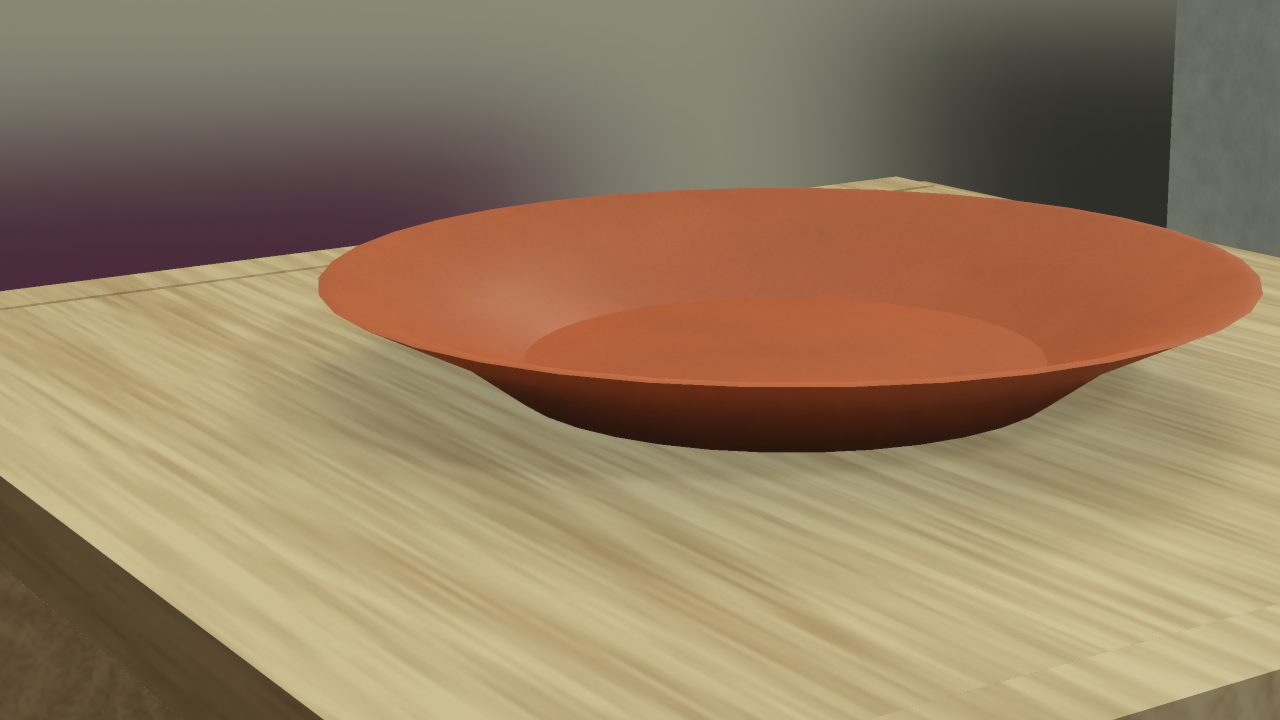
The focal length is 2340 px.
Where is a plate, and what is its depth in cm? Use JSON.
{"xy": [789, 310], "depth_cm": 49.7}
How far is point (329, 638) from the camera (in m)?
0.323
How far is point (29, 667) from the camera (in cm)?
54.4
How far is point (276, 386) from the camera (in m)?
0.456
